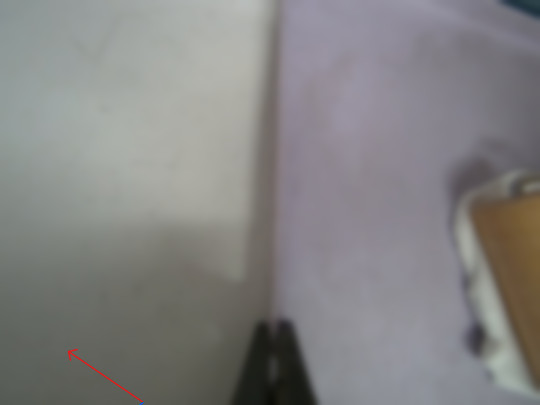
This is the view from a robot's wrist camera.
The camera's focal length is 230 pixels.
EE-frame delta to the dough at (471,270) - 4 inches right, 0 inches up, 1 inch forward
